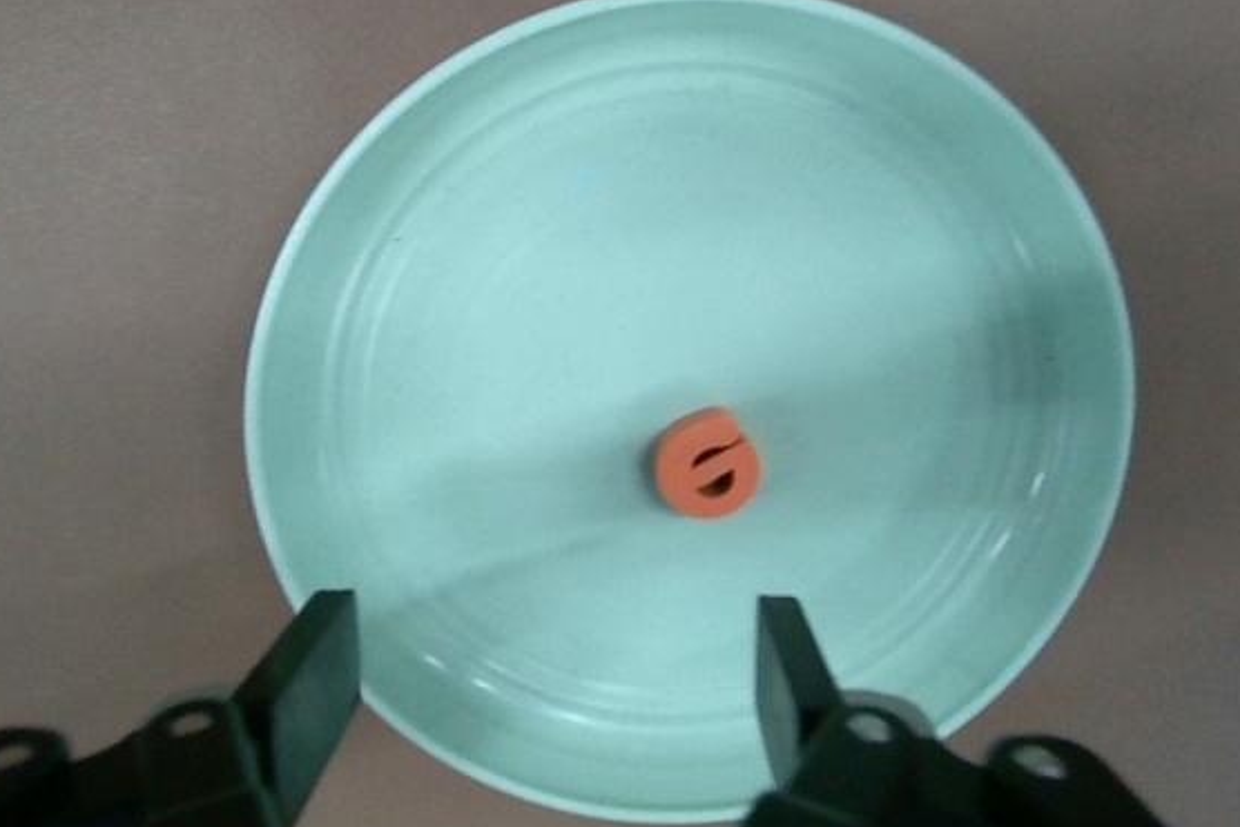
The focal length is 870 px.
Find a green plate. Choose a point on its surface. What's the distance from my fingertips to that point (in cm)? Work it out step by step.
Where the fingertips would meet: pixel (562, 629), depth ≈ 16.4 cm
Green plate: pixel (665, 201), depth ≈ 20.1 cm
Ahead = object depth − fingertip depth = 20.1 − 16.4 = 3.7 cm
Right of the fingertips ≈ 2.2 cm
Down from the fingertips ≈ -8.6 cm
Distance = √(ahead² + right² + down²) = √(3.7² + 2.2² + (-8.6)²) = 9.6 cm
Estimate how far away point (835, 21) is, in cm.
17.2
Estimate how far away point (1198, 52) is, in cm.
20.1
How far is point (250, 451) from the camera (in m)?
0.187
